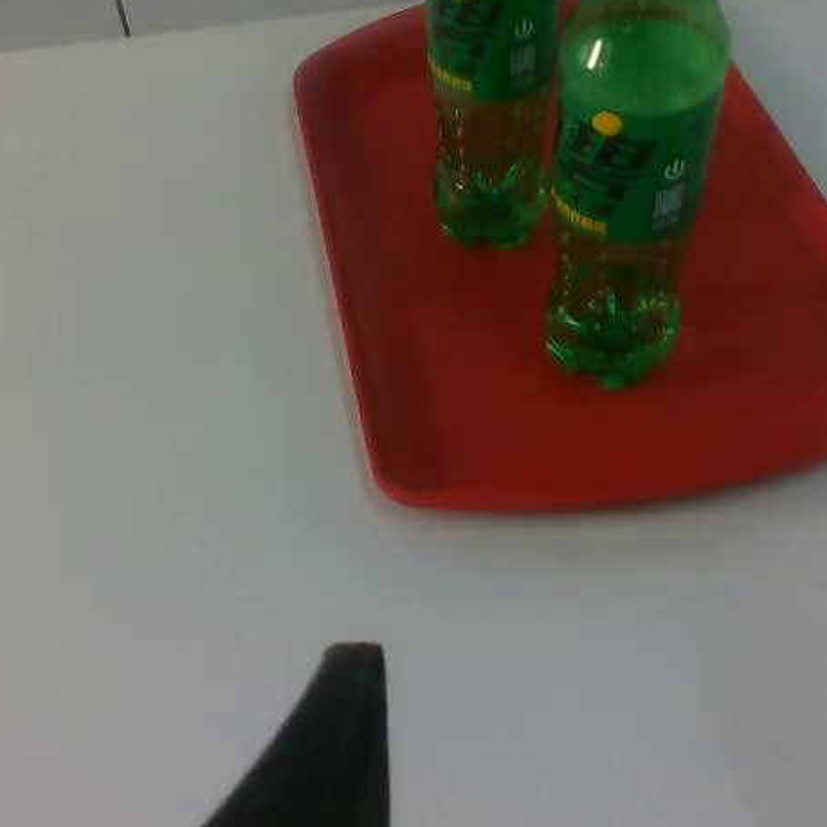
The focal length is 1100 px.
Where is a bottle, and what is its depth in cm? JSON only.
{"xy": [645, 51], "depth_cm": 38.3}
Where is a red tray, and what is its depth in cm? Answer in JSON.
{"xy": [797, 366], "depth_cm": 51.5}
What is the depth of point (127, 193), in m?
0.620
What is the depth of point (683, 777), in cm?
39.7
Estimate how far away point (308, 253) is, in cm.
58.3
